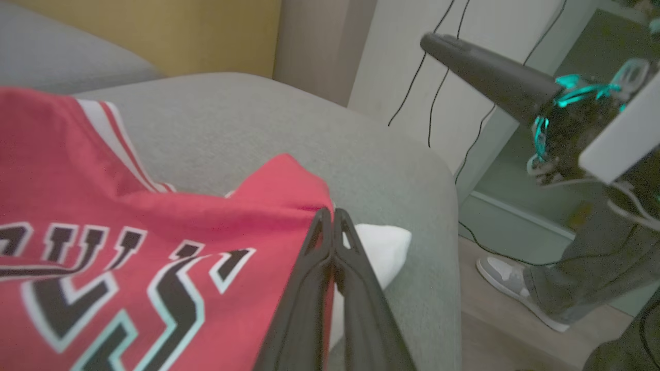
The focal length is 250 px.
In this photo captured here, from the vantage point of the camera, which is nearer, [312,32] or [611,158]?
[611,158]

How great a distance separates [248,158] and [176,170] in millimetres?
72

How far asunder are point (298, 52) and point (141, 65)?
1.351 ft

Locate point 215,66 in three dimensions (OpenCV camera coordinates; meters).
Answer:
(-0.272, -0.311, 0.589)

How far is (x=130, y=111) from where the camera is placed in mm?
281

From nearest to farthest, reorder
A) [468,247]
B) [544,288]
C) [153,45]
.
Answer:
[153,45], [544,288], [468,247]

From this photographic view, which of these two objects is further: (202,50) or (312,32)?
(312,32)

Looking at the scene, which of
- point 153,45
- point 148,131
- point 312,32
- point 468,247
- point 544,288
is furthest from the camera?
point 468,247

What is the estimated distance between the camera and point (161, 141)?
9.65 inches

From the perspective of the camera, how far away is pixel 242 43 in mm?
622

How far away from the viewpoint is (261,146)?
300 mm

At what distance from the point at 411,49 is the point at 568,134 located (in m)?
0.867

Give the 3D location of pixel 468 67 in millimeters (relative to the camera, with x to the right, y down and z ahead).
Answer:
(73, -68, 130)

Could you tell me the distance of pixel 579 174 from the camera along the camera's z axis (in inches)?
4.50

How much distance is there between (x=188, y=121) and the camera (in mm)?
297

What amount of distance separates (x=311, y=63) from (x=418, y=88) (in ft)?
1.275

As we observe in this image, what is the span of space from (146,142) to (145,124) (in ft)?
0.144

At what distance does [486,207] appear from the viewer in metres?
0.966

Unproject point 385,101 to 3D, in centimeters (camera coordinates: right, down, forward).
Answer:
(20.7, -36.2, 94.2)

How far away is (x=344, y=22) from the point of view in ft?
2.236

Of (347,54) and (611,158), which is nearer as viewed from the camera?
(611,158)

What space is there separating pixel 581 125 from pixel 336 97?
0.820m

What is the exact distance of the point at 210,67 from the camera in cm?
58.0
